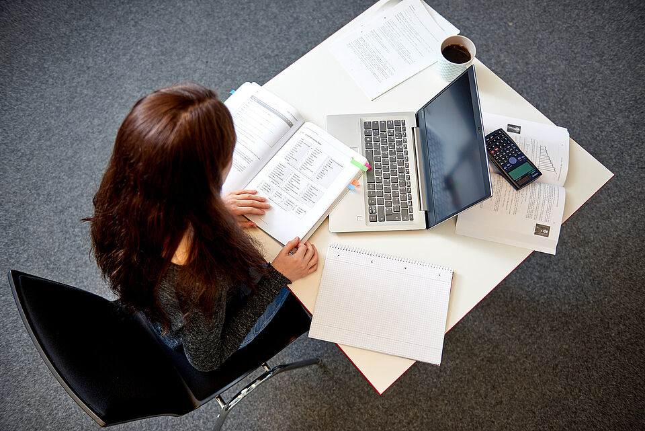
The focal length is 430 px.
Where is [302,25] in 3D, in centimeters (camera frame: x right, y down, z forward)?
(-9, -84, 190)

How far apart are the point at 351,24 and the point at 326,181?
48 cm

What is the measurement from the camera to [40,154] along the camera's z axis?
5.65 feet

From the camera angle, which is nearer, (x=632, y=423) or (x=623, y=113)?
(x=632, y=423)

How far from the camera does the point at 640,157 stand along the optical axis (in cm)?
170

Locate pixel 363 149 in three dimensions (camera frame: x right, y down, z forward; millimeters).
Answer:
(97, -157, 1027)

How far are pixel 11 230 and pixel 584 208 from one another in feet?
7.13

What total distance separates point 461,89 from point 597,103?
126 centimetres

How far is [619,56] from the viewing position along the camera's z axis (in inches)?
72.4

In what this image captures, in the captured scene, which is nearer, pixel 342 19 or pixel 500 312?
pixel 500 312

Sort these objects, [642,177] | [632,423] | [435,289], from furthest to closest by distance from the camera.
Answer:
[642,177] > [632,423] > [435,289]

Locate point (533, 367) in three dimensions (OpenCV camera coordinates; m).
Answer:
(0.72, 0.52, 1.48)

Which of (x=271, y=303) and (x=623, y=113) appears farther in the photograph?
(x=623, y=113)

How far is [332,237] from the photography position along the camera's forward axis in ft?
3.15

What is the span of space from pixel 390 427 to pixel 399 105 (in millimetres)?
1027

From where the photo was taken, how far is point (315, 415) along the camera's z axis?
1426 mm

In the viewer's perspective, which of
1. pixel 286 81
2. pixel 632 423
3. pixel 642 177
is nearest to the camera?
pixel 286 81

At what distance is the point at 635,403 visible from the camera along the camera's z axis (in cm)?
143

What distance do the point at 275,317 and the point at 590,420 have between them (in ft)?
3.74

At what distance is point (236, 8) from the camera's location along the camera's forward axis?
193 centimetres

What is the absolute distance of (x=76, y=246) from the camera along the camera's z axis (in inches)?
63.3

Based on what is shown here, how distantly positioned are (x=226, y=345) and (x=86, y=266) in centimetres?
94

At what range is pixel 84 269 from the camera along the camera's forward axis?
158cm
